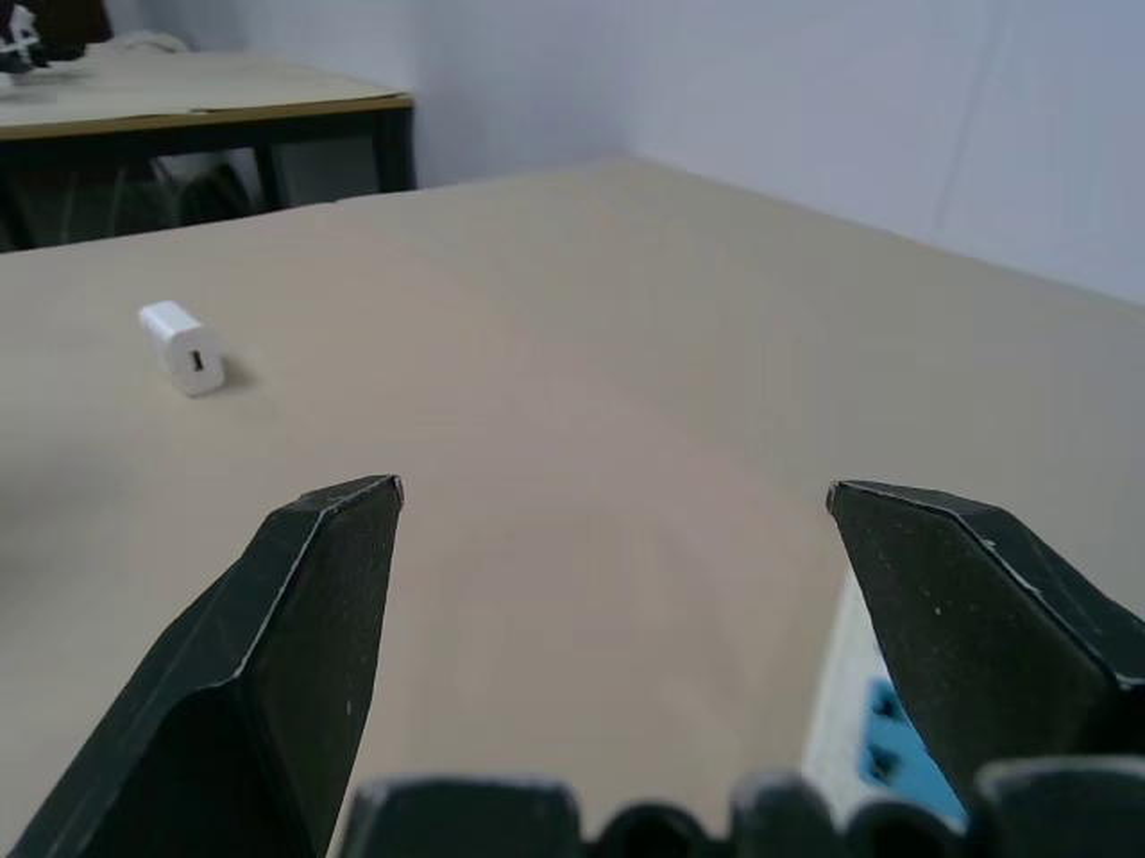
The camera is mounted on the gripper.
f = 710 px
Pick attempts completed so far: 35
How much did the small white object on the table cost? I can't tell its price from a photo.
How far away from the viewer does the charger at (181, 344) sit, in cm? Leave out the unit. 36.0
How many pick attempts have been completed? 35 pick attempts
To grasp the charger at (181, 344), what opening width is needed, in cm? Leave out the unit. 2.9
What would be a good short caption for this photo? Open gripper over a beige tabletop
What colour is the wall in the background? Pale, bluish white
